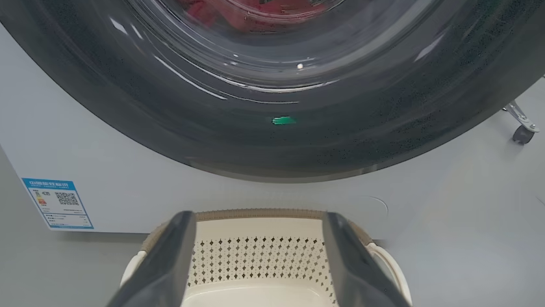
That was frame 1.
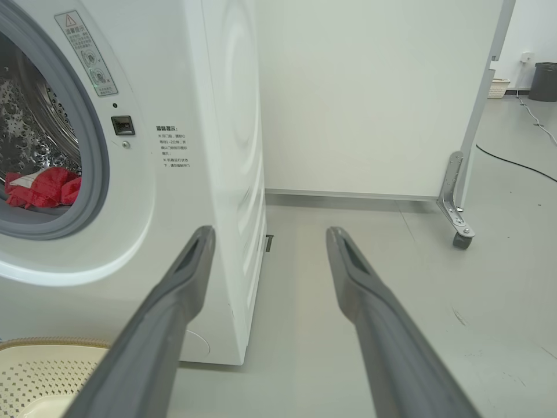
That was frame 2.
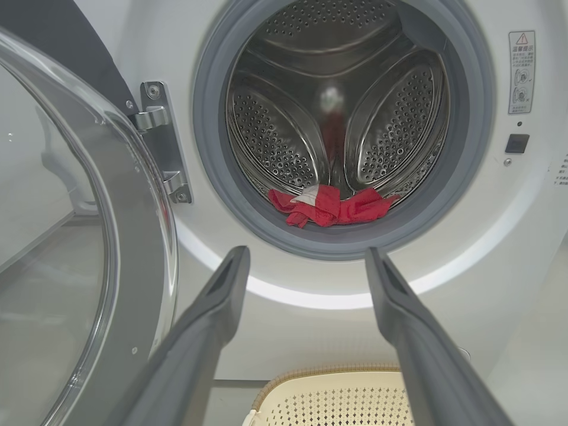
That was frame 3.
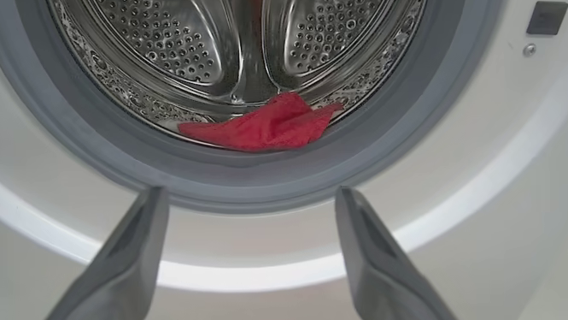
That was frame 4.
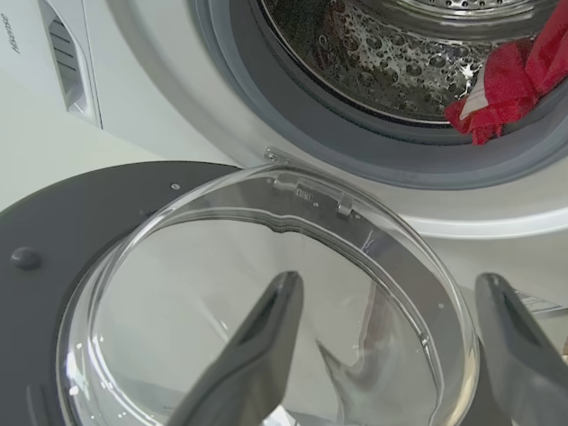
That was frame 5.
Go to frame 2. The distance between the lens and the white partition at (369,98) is 770 mm.
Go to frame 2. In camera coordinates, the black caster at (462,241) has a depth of 798 mm.
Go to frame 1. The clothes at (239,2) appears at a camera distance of 346 mm.
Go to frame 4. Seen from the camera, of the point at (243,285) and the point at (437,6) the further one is the point at (243,285).
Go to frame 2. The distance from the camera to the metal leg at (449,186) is 890 mm.
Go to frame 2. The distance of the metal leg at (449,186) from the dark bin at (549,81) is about 2350 mm.
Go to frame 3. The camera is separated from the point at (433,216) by 338 mm.
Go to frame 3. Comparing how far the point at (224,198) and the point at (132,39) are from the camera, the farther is the point at (224,198).
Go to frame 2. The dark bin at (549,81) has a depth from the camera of 2286 mm.
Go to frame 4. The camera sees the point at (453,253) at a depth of 362 mm.
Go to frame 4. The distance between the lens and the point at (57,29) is 279 mm.
